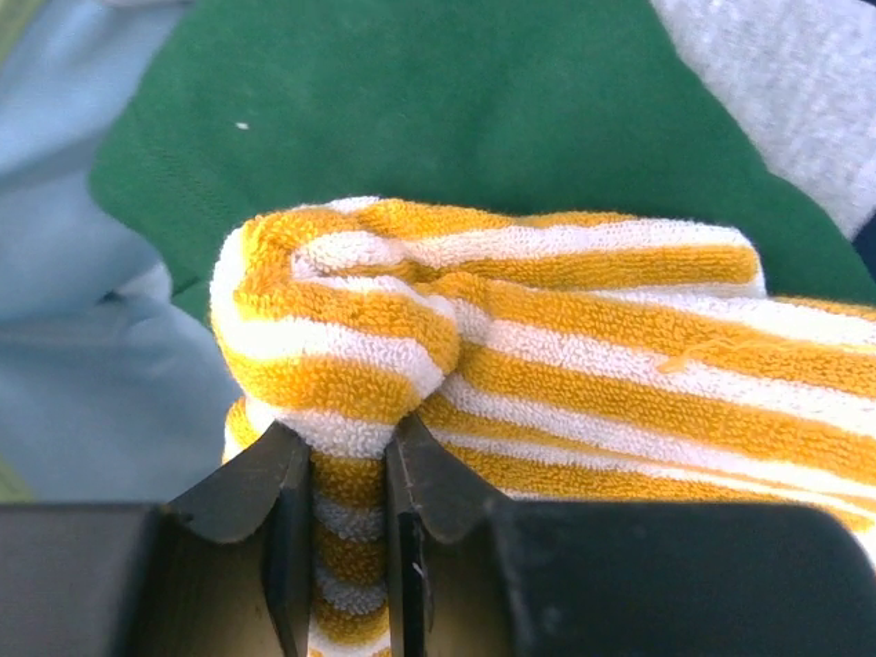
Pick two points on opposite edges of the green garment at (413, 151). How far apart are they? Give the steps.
Real span ≈ 18.5 cm
Opposite edges: (98, 157), (751, 145)
Span in the image = √((751 - 98)² + (157 - 145)²) = 653 px
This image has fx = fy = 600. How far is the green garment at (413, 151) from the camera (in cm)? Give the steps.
Depth = focal length · real span / span in the image = 600 · 18.5 / 653 = 17.0 cm
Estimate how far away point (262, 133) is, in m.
0.166
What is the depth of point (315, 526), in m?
0.112
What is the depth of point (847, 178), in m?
0.173
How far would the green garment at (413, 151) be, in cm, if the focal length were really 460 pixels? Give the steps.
Depth = focal length · real span / span in the image = 460 · 18.5 / 653 = 13.0 cm
